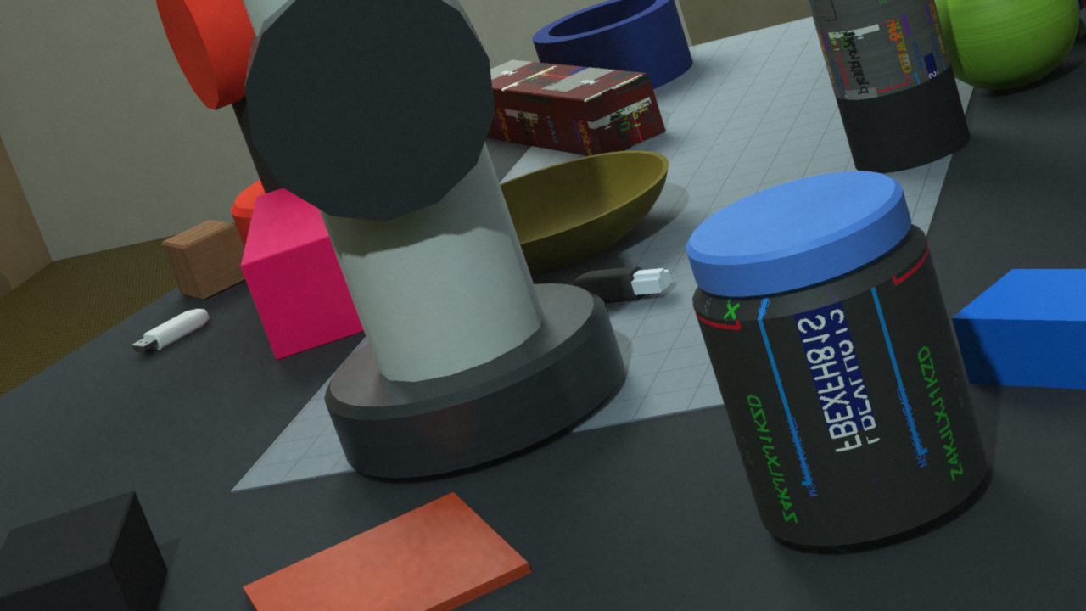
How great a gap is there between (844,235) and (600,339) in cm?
23.7

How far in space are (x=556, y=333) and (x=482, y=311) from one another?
33mm

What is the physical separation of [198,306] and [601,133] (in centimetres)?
26.0

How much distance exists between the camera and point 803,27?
139.9 centimetres

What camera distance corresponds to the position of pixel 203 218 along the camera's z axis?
16.388 ft

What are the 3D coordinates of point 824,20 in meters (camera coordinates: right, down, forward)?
(0.139, -0.141, 1.029)

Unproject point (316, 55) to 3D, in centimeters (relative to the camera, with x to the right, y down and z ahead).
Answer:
(-8.7, -9.6, 80.0)

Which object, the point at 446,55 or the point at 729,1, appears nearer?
the point at 446,55

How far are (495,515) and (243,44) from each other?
502mm

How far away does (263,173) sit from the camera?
127.3cm

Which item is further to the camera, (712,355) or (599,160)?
(599,160)

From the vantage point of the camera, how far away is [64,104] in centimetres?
499.9

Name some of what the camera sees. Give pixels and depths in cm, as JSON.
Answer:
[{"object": "tile", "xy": [399, 566], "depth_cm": 77.6}, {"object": "block", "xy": [205, 259], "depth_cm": 123.1}]

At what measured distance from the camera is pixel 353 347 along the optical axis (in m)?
1.06

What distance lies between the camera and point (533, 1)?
14.667 ft

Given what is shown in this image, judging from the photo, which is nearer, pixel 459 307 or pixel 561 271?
pixel 459 307

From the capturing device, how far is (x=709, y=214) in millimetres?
1074

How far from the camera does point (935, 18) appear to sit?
1030mm
